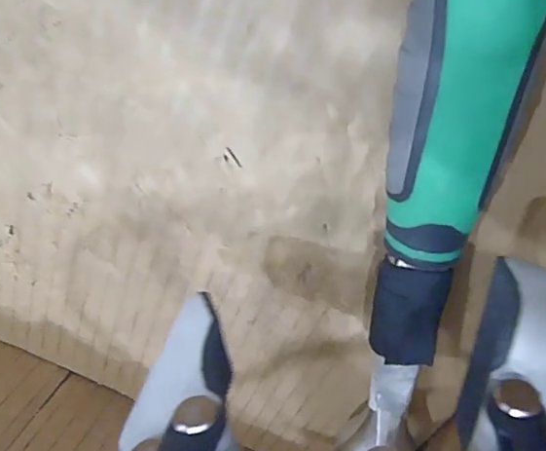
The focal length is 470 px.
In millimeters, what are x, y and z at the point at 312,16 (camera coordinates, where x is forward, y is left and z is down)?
(151, -12, -65)

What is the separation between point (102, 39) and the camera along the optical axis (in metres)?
0.17

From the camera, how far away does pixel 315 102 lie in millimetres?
164

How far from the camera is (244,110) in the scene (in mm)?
173

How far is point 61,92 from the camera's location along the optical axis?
0.19 m

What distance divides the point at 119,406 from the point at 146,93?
0.17 meters

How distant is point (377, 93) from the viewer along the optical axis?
0.514 feet

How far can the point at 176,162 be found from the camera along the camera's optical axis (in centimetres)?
19.0

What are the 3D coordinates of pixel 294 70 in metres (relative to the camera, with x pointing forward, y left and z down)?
(0.161, -0.006, -0.050)

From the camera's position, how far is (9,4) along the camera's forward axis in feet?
0.57

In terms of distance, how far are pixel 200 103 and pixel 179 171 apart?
0.03 m

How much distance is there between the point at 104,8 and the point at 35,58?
0.03 metres

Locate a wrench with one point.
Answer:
(475,48)

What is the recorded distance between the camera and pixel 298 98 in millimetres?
165
